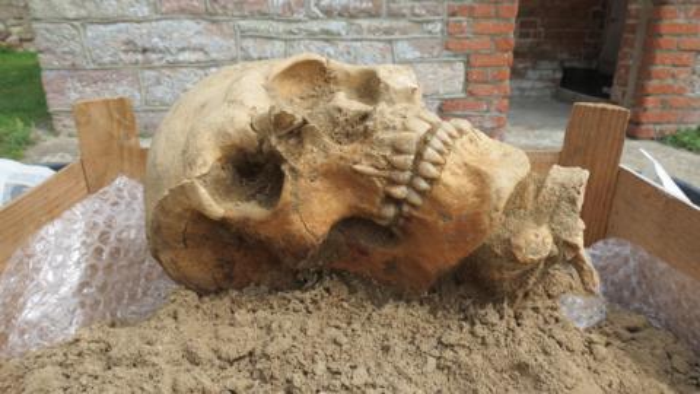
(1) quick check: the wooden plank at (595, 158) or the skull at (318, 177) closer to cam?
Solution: the skull
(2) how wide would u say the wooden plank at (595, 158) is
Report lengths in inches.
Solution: approximately 1.7 inches
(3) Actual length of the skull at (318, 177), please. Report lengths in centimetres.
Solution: approximately 20.3 centimetres
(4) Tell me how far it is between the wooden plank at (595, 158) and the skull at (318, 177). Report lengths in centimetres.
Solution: approximately 23.7 centimetres
